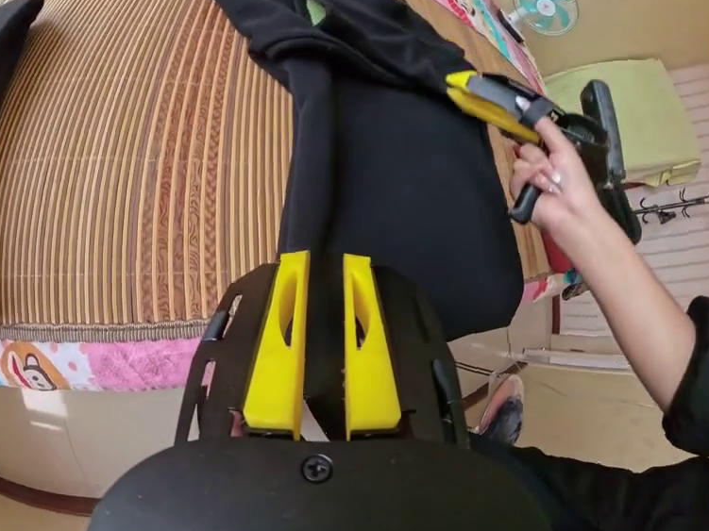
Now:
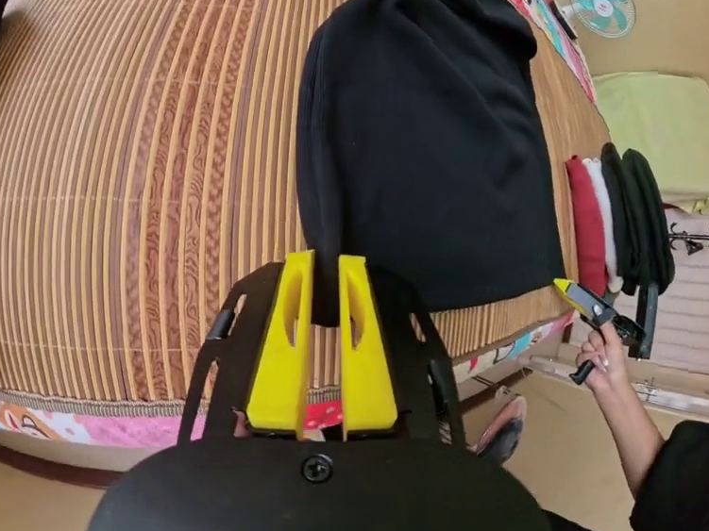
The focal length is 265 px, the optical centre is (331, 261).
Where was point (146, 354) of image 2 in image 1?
[154, 278]
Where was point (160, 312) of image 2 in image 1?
[169, 242]
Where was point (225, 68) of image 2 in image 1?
[216, 74]
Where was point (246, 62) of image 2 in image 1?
[232, 70]
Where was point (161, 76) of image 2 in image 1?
[171, 79]
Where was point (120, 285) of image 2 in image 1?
[137, 220]
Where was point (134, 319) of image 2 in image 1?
[147, 248]
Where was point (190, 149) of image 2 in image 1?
[193, 127]
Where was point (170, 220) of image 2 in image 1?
[179, 174]
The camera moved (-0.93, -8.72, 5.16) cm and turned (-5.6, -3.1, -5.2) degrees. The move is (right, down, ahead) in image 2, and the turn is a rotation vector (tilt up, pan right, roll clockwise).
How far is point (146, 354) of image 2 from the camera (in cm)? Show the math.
In image 1: (154, 278)
Lens distortion: too large to triangulate
Depth ~ 15.9 cm
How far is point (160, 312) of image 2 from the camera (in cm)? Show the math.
In image 1: (169, 242)
Lens distortion: too large to triangulate
Depth ~ 16.4 cm
